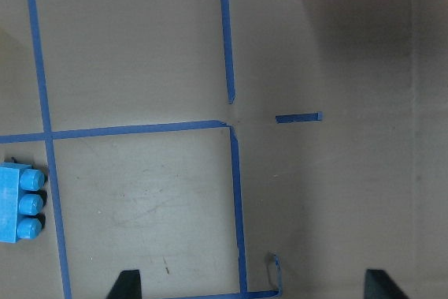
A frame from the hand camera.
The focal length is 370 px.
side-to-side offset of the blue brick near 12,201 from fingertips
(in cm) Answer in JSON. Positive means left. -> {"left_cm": 27.9}
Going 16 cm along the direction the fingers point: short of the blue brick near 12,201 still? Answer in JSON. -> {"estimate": true}
